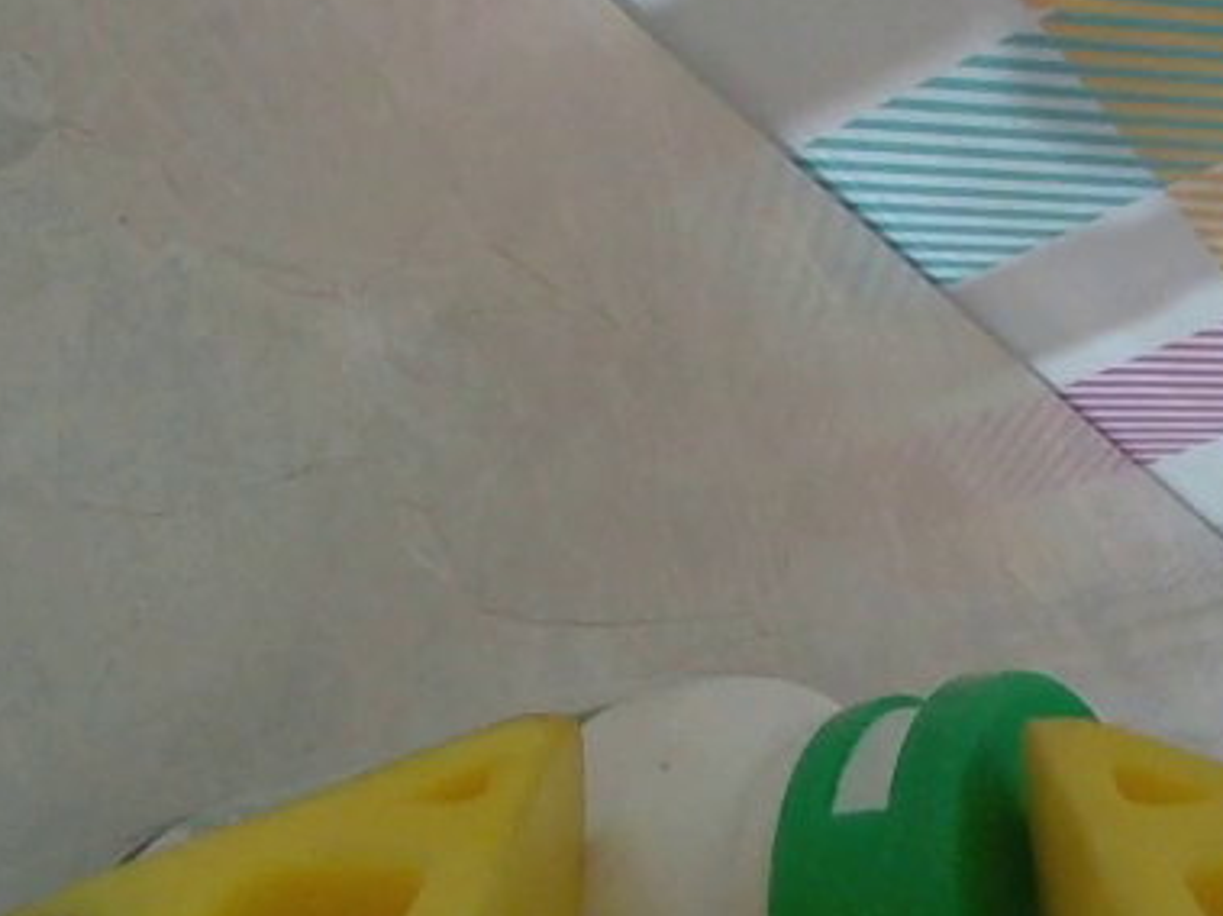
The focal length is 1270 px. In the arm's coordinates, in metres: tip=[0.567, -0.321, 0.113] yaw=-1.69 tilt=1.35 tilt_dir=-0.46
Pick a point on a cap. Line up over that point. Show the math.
Cap: at (947, 843)
Where the gripper would land: (799, 793)
Error right in the image ~ -0.001 m
Error up in the image ~ -0.006 m
Image right, in the arm's axes = (cos(yaw), sin(yaw)) = (cos(-1.69), sin(-1.69)) = (-0.119, -0.993)
Image up, in the arm's axes = (-sin(yaw), cos(yaw)) = (0.993, -0.119)
Move = error right * image right + error up * image up = -0.001 * (-0.119, -0.993) + (-0.006) * (0.993, -0.119) = (-0.006, 0.002) m
Goal = tip + move = (0.567, -0.321) + (-0.006, 0.002) = (0.561, -0.319) m
Length of the move = sqrt((-0.006)**2 + 0.002**2) = 0.006 m
Lined up before the move (within 0.02 m)? 0.006 < 0.02, so yes
